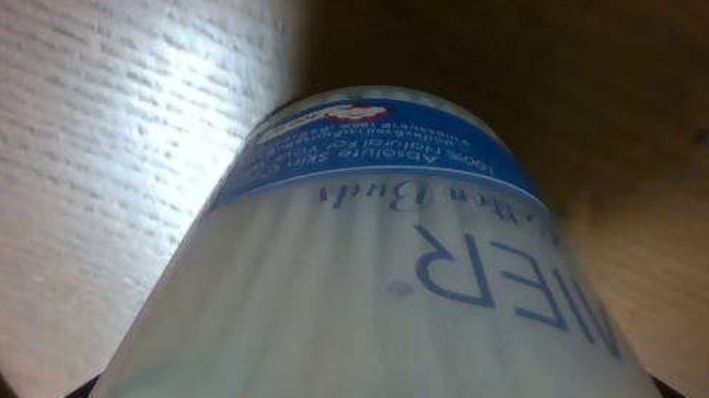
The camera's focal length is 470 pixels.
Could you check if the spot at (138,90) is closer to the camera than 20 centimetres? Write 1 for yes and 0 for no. 1
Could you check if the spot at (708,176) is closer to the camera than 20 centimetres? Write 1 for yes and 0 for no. 1
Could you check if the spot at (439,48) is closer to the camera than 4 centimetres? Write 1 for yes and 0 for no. 0
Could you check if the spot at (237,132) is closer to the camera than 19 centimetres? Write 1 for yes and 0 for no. 1
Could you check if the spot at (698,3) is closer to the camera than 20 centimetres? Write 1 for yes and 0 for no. 1
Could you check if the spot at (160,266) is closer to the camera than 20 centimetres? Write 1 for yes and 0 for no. 1
